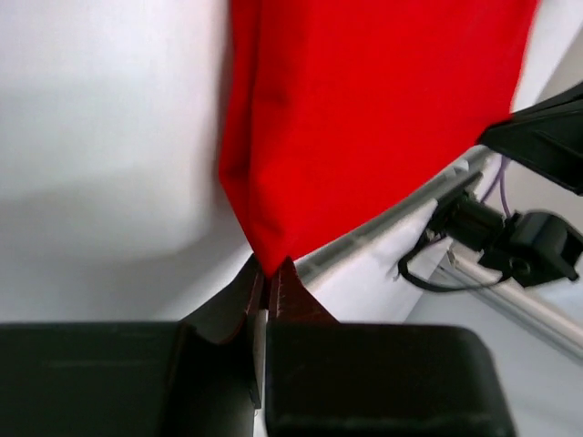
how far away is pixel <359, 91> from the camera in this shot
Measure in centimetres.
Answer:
15.2 centimetres.
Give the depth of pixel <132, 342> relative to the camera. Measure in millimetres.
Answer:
33 millimetres.
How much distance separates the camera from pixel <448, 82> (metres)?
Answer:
0.208 metres.
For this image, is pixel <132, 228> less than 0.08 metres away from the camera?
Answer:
No.
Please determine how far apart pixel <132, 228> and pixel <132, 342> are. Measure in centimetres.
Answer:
8.6 centimetres.
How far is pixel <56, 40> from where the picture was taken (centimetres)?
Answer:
7.1 centimetres.
